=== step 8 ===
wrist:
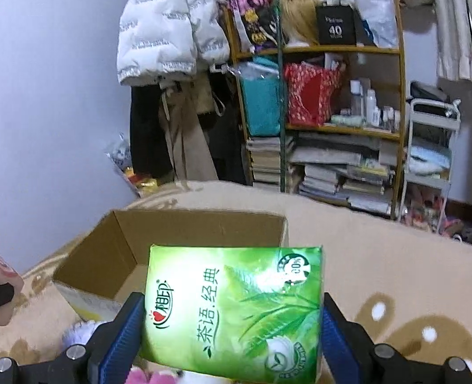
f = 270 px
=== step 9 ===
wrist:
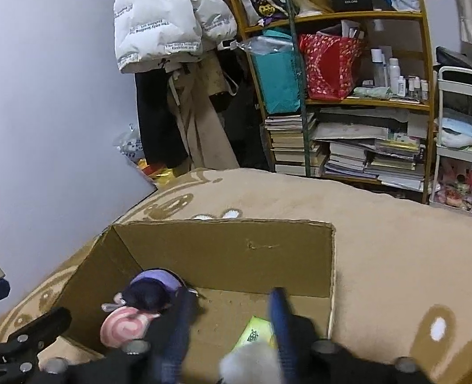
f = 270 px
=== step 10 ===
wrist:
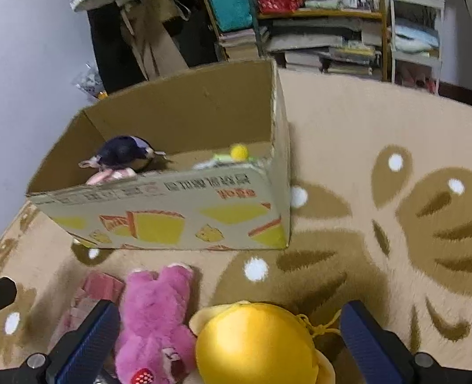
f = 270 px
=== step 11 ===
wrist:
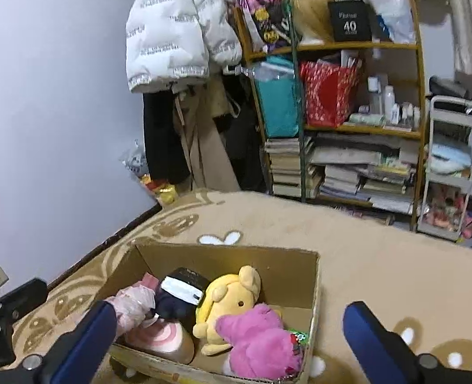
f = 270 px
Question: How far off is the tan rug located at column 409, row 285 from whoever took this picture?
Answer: 323 millimetres from the camera.

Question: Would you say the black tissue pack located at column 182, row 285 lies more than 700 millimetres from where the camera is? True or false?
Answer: false

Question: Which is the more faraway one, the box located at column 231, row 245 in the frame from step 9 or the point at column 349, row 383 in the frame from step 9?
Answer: The farther one is the box located at column 231, row 245 in the frame from step 9.

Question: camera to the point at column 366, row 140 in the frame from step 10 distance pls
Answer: Somewhere near 304 millimetres.

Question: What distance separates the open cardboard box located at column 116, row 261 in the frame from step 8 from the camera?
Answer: Maybe 364 millimetres.

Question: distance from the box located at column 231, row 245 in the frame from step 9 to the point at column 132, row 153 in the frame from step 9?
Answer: Around 1066 millimetres, point to point.

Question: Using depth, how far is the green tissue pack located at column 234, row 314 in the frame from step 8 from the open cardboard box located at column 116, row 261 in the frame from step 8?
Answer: About 330 millimetres apart.

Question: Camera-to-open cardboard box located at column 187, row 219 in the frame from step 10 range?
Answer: About 212 millimetres.

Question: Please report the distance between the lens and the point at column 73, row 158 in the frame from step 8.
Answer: Its depth is about 1140 millimetres.

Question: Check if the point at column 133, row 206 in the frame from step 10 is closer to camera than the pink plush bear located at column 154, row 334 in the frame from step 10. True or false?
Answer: false

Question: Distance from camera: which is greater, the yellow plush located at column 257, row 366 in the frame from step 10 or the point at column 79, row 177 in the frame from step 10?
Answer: Farther: the point at column 79, row 177 in the frame from step 10

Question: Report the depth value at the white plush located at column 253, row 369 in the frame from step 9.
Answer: It's 163 millimetres away.

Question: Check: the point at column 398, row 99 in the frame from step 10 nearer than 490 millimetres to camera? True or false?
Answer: true

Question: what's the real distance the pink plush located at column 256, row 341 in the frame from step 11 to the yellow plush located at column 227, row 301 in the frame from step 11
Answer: Best guess: 82 millimetres.

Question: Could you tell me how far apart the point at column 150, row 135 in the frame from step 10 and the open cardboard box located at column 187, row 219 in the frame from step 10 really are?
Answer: My estimate is 168 millimetres.

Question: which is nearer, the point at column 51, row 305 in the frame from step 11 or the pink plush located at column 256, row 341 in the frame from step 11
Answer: That's the pink plush located at column 256, row 341 in the frame from step 11.

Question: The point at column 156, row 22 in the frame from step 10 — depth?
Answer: I'd say 975 millimetres.

